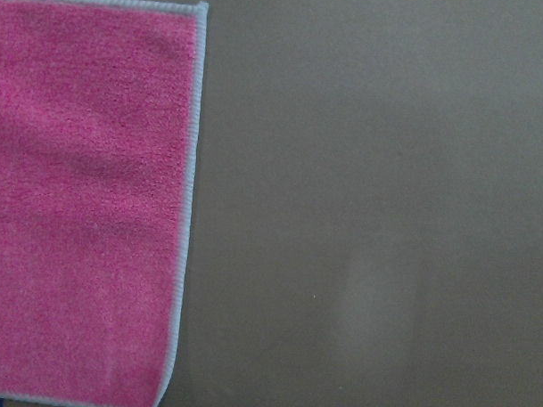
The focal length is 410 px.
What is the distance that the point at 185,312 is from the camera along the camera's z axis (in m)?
0.248

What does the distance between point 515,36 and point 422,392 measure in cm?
21.2

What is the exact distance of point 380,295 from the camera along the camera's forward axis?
241mm

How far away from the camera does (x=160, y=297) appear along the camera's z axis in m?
0.247

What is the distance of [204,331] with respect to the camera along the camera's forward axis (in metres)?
0.248

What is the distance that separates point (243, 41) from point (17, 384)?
0.248 m

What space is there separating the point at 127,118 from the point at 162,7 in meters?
0.068

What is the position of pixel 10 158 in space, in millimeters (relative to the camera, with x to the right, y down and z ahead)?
(-156, -27, 247)

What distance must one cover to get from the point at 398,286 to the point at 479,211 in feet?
0.207

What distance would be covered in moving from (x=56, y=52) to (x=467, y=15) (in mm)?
239

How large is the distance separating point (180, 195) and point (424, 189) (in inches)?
5.61

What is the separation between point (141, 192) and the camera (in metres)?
0.246

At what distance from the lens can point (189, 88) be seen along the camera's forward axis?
9.52 inches

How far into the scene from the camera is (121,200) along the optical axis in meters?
0.246

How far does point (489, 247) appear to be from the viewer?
236mm

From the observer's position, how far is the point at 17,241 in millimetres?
250

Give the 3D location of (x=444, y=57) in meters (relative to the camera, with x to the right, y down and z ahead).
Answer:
(0.098, -0.083, 0.232)

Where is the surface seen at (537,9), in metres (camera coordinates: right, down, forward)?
(0.150, -0.110, 0.228)
